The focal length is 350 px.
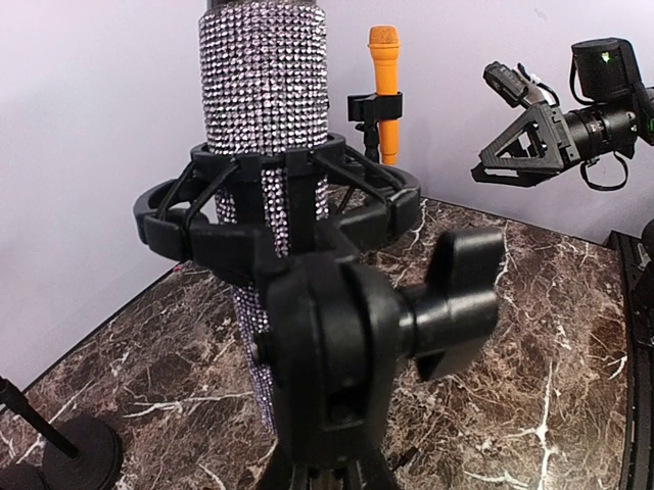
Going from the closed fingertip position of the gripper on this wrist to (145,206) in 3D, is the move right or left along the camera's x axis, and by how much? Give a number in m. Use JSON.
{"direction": "left", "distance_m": 0.057}

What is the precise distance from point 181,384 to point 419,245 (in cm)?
42.1

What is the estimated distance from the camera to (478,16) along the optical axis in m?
0.504

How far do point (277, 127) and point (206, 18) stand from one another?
40 millimetres

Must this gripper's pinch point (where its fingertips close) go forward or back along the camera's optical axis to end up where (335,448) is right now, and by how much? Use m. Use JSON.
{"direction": "back", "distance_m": 0.032}

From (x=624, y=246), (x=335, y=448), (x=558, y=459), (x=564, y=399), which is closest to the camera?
(x=335, y=448)

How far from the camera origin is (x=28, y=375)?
1.260 ft

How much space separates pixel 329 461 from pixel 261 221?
68 mm

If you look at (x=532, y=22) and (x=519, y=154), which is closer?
(x=519, y=154)

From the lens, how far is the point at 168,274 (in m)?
0.588

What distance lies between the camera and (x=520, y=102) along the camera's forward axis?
321mm

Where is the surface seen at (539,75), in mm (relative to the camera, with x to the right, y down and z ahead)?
(403, -313, 500)

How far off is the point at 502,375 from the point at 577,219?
44.9 centimetres

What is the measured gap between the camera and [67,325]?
1.452 ft

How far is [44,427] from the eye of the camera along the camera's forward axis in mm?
246

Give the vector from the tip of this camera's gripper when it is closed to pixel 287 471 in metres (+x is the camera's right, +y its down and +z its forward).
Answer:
(-0.009, -0.004, -0.026)

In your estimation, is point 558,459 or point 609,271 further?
point 609,271

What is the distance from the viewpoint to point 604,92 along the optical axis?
25.1 centimetres

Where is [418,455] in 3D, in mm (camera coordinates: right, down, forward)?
(99, 207, 294)

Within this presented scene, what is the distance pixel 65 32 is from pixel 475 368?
0.679 m

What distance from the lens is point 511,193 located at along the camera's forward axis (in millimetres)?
656

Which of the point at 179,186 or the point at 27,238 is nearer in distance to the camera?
the point at 179,186

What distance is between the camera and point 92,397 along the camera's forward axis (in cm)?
36.7

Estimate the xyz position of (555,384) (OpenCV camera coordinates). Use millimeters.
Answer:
(279, 163, 326)

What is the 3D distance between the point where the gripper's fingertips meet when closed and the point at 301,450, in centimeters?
3.6

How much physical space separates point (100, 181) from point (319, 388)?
0.521 meters

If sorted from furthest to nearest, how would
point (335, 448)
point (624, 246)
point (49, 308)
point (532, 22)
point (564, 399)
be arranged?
point (624, 246) → point (532, 22) → point (49, 308) → point (564, 399) → point (335, 448)
